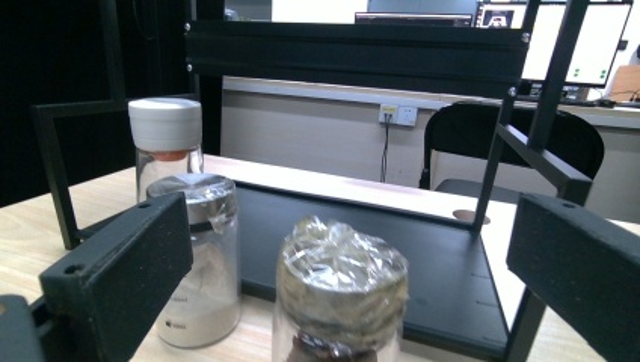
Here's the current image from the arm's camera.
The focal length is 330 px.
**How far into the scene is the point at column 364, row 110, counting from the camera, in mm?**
1744 millimetres

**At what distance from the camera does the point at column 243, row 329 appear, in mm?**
255 millimetres

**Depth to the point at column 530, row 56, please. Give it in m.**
1.66 metres

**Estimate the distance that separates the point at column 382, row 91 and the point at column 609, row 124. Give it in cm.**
99 centimetres

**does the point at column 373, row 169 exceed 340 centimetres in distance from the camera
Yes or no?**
no

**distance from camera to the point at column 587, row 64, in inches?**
62 inches

